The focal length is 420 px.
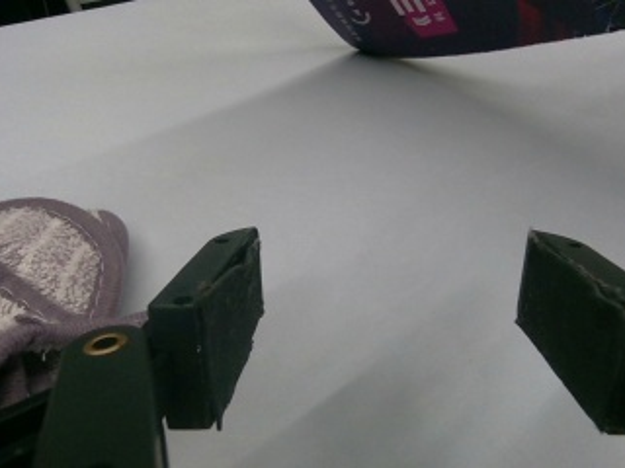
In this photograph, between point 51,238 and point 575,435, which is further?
point 51,238

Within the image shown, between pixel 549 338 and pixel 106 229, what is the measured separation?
0.142 metres

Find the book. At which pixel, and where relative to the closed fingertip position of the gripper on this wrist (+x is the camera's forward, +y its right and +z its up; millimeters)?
[524,26], offset (82, 81, 106)

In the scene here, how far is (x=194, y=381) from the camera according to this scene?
69 mm

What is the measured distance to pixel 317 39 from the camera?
0.300m

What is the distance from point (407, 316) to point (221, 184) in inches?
4.11

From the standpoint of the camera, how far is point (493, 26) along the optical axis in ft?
0.665

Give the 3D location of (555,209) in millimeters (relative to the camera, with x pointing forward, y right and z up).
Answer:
(174, 105, 11)

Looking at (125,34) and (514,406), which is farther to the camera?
(125,34)

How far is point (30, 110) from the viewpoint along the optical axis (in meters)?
0.248

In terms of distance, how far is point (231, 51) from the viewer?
11.45 inches

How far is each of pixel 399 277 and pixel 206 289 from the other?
3.87 inches

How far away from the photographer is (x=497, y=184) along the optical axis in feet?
0.615

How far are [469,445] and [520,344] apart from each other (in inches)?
1.54

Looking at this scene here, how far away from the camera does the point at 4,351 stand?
0.101 meters

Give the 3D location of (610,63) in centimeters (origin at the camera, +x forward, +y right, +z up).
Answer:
(26.2, 19.7, 11.3)

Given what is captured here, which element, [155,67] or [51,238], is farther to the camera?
[155,67]

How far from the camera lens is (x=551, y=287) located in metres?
0.083
